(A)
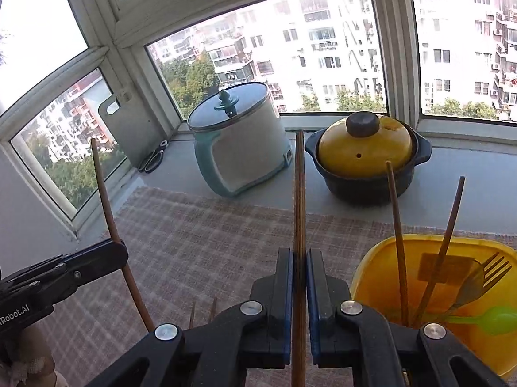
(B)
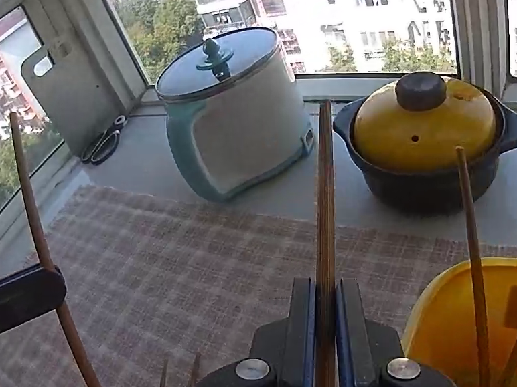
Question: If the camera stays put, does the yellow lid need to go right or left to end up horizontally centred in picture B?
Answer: left

